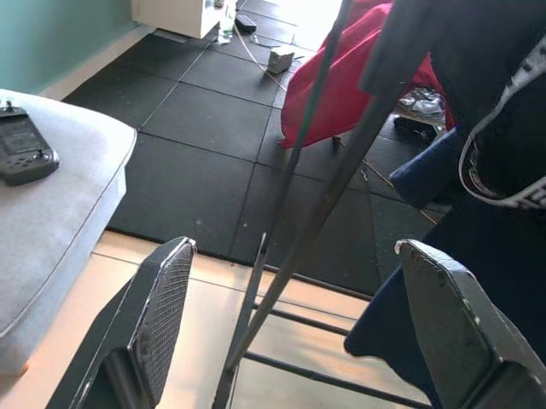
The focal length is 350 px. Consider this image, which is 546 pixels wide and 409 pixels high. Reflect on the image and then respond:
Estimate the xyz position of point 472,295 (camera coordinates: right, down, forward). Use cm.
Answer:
(4.5, 2.1, 7.8)

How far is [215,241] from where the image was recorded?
97.2 cm

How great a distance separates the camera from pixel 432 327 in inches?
3.45

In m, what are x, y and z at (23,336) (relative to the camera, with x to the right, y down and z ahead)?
(-0.371, 0.198, 0.505)

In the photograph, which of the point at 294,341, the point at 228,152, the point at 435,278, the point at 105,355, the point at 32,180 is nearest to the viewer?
the point at 105,355

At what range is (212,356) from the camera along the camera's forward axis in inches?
29.98

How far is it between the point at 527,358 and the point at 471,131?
30.9cm

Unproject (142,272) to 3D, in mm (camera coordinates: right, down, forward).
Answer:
(-33, 17, 85)

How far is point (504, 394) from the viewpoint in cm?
6.7

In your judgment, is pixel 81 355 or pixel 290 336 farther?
pixel 290 336

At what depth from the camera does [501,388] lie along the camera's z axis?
2.64 inches

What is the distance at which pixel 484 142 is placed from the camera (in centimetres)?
31.2

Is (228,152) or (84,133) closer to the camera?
(84,133)

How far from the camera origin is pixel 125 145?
73.6 cm

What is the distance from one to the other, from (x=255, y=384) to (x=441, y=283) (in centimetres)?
76.3

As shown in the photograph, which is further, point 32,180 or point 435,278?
point 32,180

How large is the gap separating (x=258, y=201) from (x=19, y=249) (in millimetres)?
714

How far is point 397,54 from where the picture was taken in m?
0.186

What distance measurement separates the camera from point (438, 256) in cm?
9.3

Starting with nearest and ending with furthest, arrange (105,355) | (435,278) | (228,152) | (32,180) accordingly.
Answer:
1. (105,355)
2. (435,278)
3. (32,180)
4. (228,152)

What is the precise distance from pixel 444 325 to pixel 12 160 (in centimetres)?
66.4

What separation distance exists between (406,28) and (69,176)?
0.603 m

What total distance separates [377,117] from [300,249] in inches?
7.19
